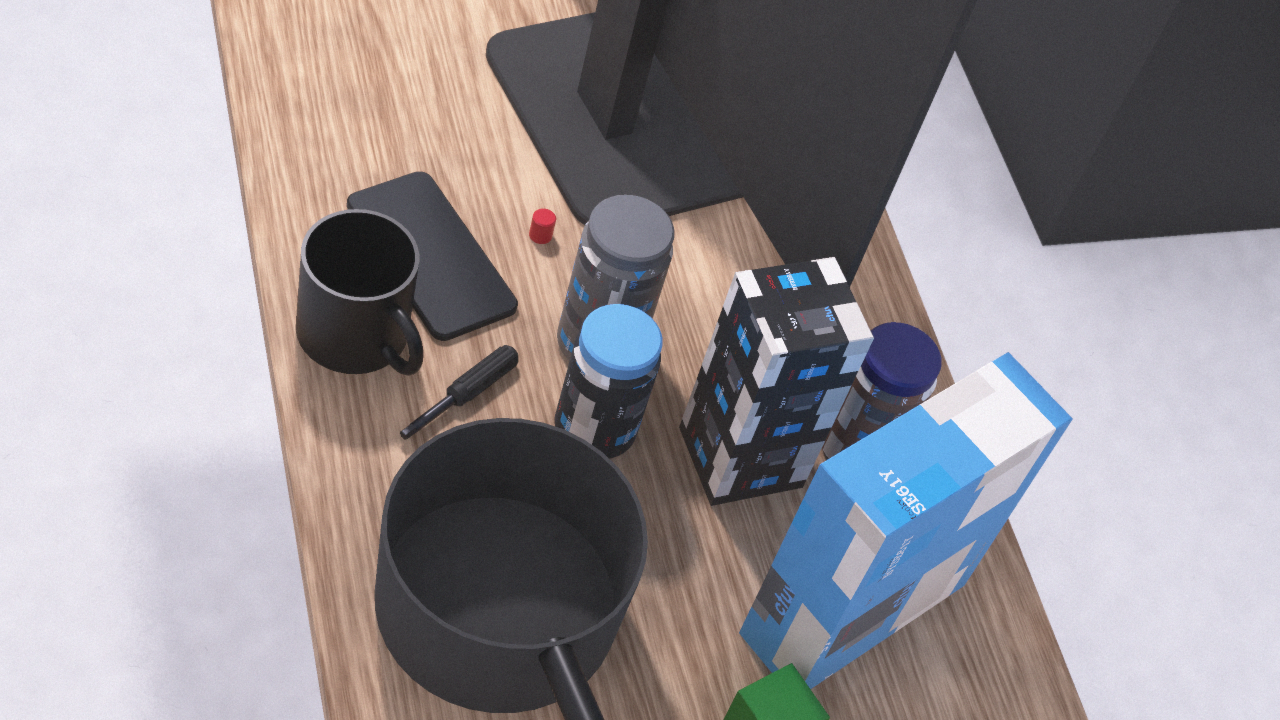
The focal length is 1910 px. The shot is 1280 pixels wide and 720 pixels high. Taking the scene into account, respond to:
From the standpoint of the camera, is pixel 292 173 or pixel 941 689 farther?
pixel 292 173

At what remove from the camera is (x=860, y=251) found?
50.78 inches

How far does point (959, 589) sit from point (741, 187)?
33.2 cm

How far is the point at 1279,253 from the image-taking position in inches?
113.31

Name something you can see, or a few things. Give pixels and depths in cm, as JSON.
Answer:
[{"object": "mug", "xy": [358, 270], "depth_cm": 140.6}, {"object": "phone", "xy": [446, 257], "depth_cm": 144.5}]

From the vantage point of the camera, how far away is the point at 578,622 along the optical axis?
1.288 m

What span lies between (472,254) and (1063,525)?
1289 millimetres

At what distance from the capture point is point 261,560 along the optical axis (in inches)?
88.81

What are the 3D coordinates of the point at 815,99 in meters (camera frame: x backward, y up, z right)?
(-1.286, 0.175, 0.118)

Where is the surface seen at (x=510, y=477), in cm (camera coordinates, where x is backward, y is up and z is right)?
(-131.4, -8.1, -8.9)

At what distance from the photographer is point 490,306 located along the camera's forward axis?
56.14 inches

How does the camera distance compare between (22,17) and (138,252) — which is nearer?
(138,252)

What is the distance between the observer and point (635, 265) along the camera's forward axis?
4.308 feet

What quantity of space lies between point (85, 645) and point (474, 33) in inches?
37.14

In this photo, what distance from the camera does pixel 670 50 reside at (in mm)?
1460

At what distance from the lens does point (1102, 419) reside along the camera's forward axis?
2.623 m

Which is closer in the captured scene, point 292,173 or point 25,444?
point 292,173

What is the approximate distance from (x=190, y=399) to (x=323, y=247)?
41.77 inches
